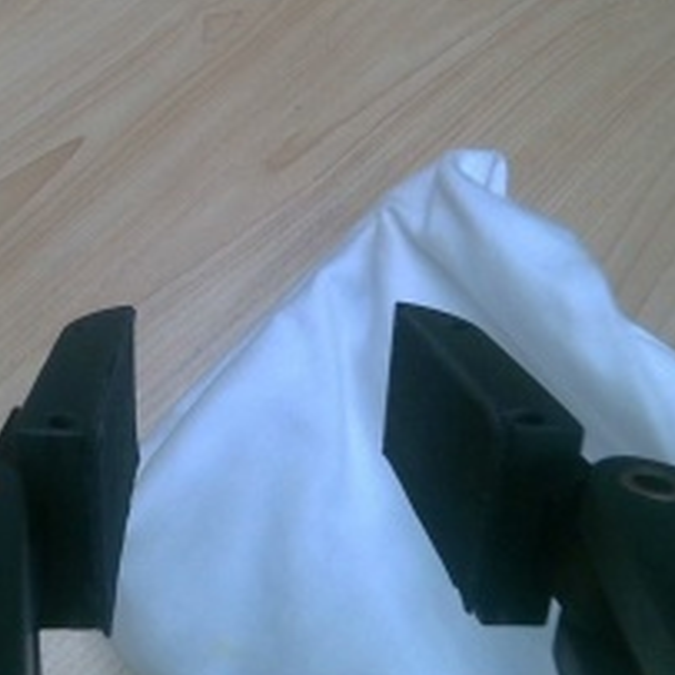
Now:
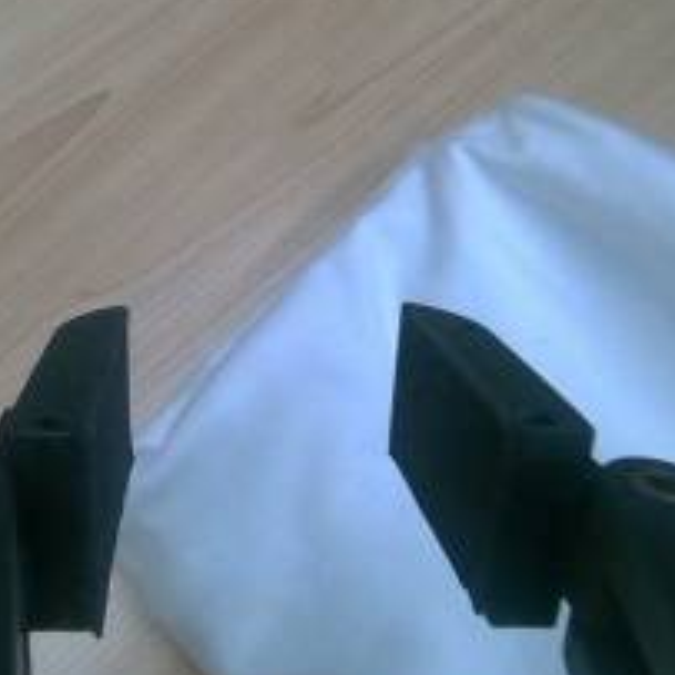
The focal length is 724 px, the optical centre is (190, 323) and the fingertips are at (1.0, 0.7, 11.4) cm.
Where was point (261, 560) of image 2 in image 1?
[227, 606]
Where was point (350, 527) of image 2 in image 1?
[310, 576]
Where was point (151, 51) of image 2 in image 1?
[124, 97]
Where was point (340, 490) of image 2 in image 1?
[304, 539]
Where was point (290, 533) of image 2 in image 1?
[256, 579]
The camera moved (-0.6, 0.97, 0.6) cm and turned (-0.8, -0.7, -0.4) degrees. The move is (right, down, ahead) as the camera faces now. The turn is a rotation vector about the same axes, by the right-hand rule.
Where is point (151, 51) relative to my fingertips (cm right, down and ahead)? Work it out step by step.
Same point in image 1: (124, 97)
Lens distortion: small
Without the rotation = (124, 97) rotated by (0.8, 0.7, 0.4) degrees = (134, 86)
Shift in y = 86 - 51 = 35 px
Pixels from centre = 86 - 323 = -237 px
Depth = (focal length * move down - pixels from centre * move ahead) / shift = (724 * 0.97 - (-237) * 0.6) / 35 = (702.28 - (-142.2)) / 35 = 844.48 / 35 = 24.1 cm
Right of the camera = (x - centre x) * depth / focal length = (151 - 190) * 24.1 / 724 = -1.3 cm
Down from the camera = (y - centre y) * depth / focal length = (51 - 323) * 24.1 / 724 = -9.1 cm
From the fingertips = (right, down, depth) - fingertips = (-1.3, -9.1, 24.1) - (1.0, 0.7, 11.4) = (-2.3, -9.8, 12.7) cm
Between the fingers? no
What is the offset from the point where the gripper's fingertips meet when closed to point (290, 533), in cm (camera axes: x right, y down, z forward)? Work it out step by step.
Same point in image 1: (256, 579)
Lens distortion: small
Without the rotation = (256, 579) rotated by (0.8, 0.7, 0.4) degrees = (263, 568)
Shift in y = 568 - 533 = 35 px
Pixels from centre = 568 - 323 = 245 px
Depth = (focal length * move down - pixels from centre * move ahead) / shift = (724 * 0.97 - 245 * 0.6) / 35 = (702.28 - 147) / 35 = 555.28 / 35 = 15.9 cm
Right of the camera = (x - centre x) * depth / focal length = (290 - 190) * 15.9 / 724 = 2.2 cm
Down from the camera = (y - centre y) * depth / focal length = (533 - 323) * 15.9 / 724 = 4.6 cm
From the fingertips = (right, down, depth) - fingertips = (2.2, 4.6, 15.9) - (1.0, 0.7, 11.4) = (1.2, 3.9, 4.5) cm
Between the fingers? no
